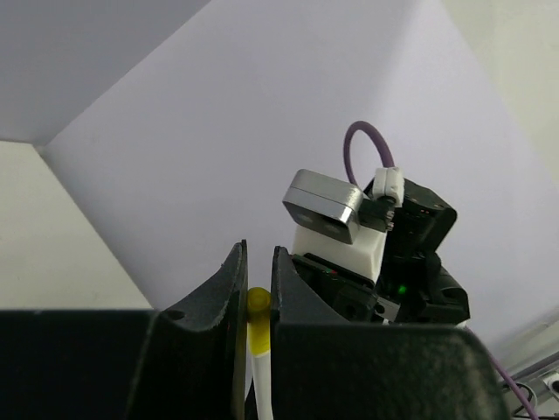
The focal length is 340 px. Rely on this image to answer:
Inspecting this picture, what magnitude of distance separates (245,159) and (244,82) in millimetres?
164

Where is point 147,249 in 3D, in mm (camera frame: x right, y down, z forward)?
(-307, 88, 798)

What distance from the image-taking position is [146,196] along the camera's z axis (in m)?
0.783

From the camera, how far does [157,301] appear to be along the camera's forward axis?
2.661ft

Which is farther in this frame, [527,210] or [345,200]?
[527,210]

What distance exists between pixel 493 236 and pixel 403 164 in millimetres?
251

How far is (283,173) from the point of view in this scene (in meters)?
0.751

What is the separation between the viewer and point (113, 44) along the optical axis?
2.128ft

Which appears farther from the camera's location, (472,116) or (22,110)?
(472,116)

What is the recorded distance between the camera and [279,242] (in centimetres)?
77.0

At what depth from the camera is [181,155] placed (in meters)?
0.765

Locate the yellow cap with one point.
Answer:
[258, 303]

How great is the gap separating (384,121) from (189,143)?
42.5 centimetres

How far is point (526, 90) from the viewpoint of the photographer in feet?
2.361

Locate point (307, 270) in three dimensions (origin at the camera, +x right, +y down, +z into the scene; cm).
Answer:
(1.9, 3.7, 21.7)

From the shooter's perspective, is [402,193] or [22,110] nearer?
[402,193]

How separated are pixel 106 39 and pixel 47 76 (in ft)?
0.406

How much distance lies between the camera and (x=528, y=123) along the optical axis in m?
0.726
